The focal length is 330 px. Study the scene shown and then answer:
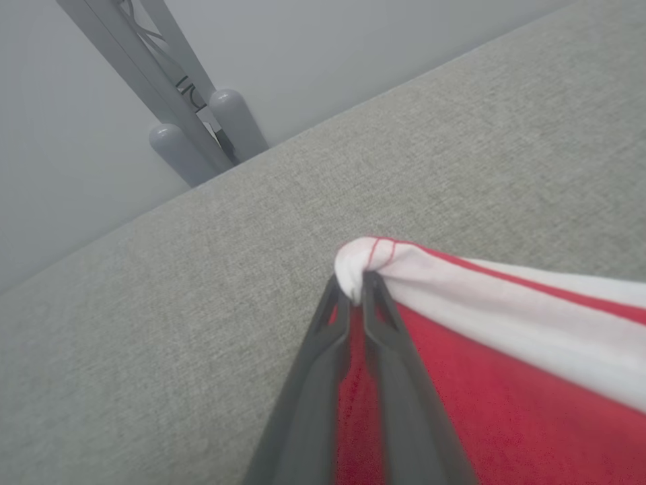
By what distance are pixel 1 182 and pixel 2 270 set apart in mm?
161

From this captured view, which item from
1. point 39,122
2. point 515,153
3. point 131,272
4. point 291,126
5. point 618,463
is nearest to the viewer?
point 618,463

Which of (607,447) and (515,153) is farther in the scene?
(515,153)

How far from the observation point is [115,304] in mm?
150

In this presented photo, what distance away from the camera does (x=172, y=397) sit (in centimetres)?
11.9

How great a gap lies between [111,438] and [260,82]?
1.238 feet

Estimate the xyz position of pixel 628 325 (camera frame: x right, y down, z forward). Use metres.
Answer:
(0.088, 0.024, 0.086)

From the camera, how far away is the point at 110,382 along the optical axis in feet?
0.422

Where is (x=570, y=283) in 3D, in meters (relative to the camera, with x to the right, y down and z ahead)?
(0.078, 0.013, 0.098)

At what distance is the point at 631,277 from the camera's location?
0.097m

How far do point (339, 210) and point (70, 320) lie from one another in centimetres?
12.5

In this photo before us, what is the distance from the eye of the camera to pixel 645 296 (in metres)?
0.088

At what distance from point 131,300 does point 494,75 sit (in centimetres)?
21.0

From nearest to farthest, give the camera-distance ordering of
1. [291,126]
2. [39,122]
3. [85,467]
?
[85,467], [39,122], [291,126]

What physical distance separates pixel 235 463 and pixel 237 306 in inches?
2.01

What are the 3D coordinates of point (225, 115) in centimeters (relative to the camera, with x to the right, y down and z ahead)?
(-11.6, -15.1, 41.0)

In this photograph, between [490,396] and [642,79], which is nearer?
[490,396]

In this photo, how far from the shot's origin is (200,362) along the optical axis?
0.123 meters

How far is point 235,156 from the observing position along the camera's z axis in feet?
1.511

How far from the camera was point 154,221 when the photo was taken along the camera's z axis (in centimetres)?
17.9

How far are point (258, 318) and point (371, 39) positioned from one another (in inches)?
15.52

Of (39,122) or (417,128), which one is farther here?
(39,122)

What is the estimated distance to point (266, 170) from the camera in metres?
0.179
